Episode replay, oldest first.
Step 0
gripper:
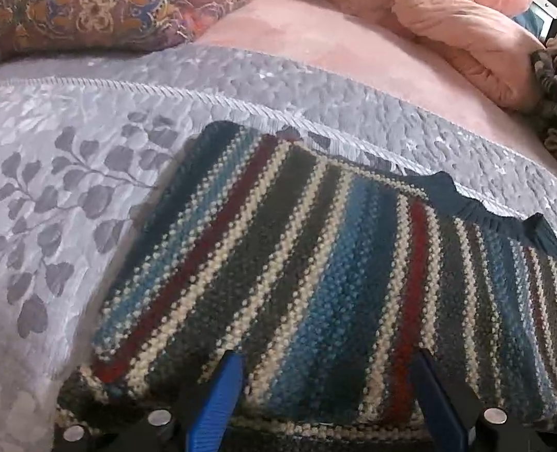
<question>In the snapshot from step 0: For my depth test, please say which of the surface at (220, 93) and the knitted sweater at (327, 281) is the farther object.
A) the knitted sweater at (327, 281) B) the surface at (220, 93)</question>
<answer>B</answer>
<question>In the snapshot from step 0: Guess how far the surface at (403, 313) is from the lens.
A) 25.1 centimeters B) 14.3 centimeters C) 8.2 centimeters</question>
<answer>B</answer>
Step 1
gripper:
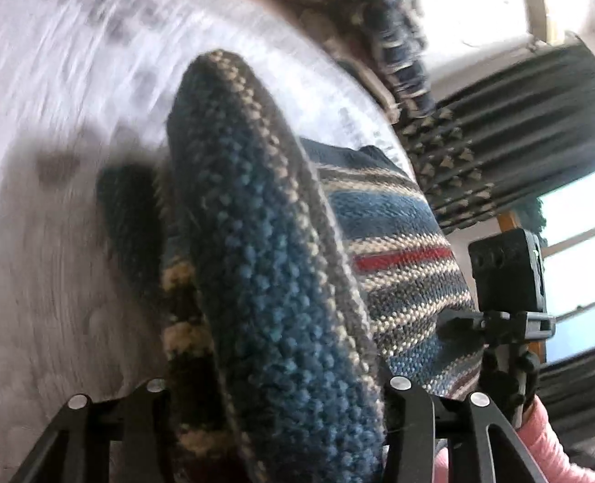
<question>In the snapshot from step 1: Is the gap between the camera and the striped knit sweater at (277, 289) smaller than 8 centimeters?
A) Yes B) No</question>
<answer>A</answer>
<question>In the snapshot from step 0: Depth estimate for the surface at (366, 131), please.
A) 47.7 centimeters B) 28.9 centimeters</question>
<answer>B</answer>
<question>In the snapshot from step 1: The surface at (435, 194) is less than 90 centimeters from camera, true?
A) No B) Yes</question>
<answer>A</answer>
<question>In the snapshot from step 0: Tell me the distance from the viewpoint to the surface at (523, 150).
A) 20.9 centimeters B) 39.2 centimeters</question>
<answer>B</answer>
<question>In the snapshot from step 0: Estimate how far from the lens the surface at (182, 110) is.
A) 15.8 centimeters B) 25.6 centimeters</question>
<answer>B</answer>
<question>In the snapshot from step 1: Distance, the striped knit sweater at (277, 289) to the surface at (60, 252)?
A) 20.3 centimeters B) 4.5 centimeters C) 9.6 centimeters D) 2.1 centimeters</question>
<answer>C</answer>
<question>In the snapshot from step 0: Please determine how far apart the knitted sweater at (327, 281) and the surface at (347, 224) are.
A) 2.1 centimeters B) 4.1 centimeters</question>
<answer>B</answer>
